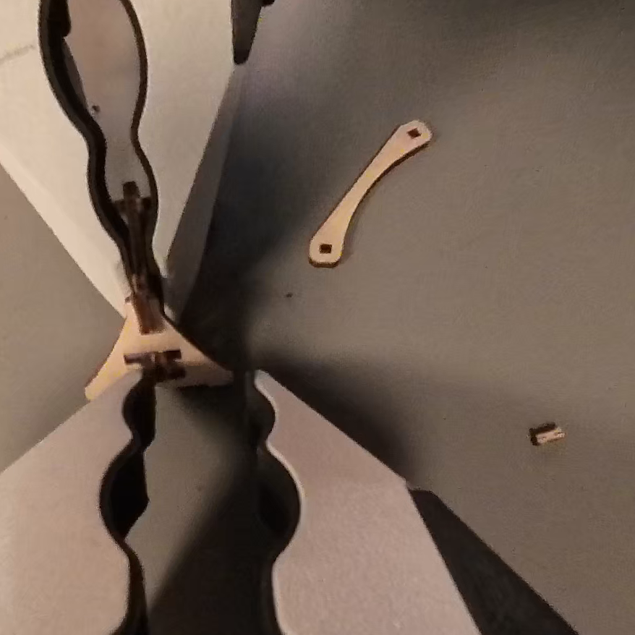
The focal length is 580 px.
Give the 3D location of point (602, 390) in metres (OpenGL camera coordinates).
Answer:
(0.070, -0.021, -0.163)

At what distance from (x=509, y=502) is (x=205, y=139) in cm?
11.1

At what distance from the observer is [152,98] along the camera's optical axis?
13.1 cm

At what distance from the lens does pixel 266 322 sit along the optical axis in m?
0.17

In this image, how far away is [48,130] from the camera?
12.9 cm

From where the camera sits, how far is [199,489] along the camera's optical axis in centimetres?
14.1

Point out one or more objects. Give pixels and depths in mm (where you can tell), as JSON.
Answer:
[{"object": "tiny wooden block", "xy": [547, 435], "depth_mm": 153}, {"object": "curved wooden link", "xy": [343, 227], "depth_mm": 179}, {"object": "plate", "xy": [152, 358]}, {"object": "strut", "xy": [145, 308], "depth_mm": 142}]

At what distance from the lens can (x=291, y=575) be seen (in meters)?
0.07

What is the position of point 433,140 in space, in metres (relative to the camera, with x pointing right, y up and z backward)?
(0.032, 0.050, -0.200)

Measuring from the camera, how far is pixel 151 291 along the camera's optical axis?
14.6cm

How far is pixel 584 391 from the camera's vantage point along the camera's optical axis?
163 mm

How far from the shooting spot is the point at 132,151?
192mm
